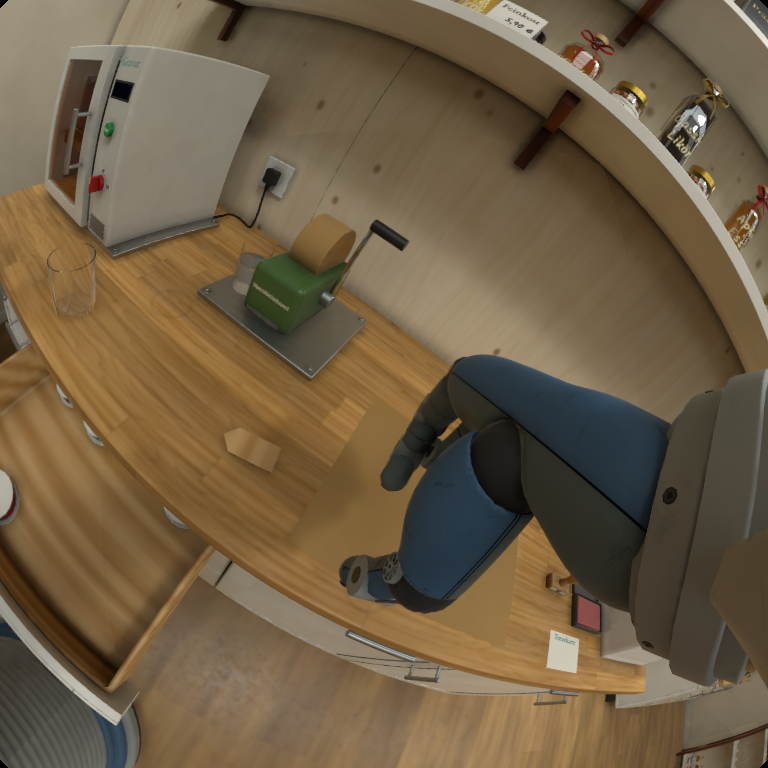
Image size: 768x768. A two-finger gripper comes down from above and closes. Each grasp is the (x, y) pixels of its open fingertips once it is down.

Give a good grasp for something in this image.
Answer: [[46, 292], [98, 281]]

